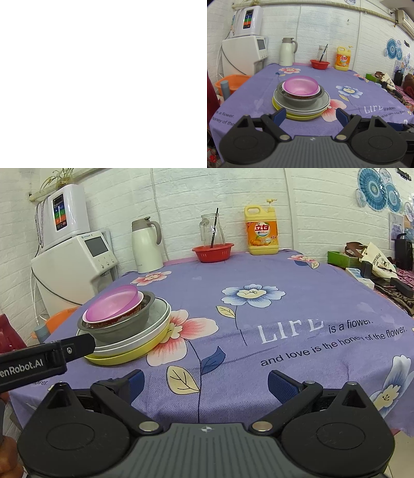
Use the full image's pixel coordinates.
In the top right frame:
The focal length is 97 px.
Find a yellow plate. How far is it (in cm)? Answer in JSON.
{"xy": [302, 116], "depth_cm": 23.4}
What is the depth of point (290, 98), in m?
0.229
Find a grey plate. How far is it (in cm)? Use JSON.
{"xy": [323, 102], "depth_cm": 27.9}
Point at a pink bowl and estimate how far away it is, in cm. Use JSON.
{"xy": [301, 85], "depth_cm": 31.4}
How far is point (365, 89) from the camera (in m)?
0.516
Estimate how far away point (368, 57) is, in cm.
101.7
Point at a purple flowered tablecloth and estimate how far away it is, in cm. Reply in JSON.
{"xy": [349, 80], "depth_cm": 63.7}
